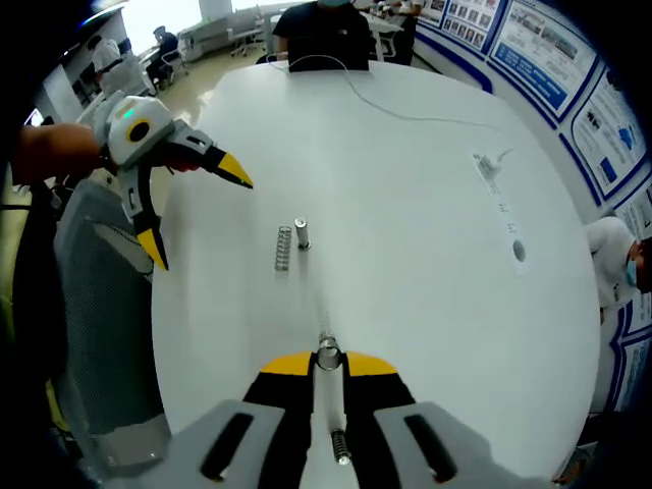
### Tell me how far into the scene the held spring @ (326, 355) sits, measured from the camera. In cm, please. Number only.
11.9

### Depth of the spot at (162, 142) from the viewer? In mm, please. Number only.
160

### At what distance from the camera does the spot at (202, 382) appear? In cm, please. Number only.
19.1

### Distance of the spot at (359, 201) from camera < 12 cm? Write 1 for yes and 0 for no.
0

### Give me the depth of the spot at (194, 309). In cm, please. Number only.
22.2

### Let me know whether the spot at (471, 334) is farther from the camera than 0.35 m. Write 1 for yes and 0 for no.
0

